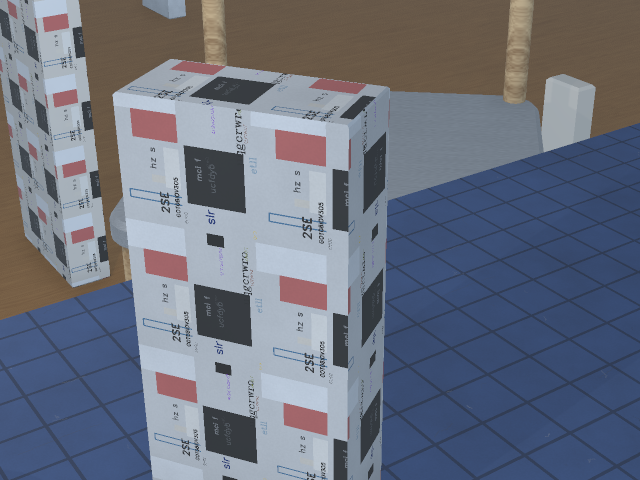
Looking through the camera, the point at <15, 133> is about 1.885 metres away.
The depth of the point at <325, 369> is 0.385 metres.
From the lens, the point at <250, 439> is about 0.415 metres away.
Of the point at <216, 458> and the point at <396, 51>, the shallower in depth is the point at <216, 458>.
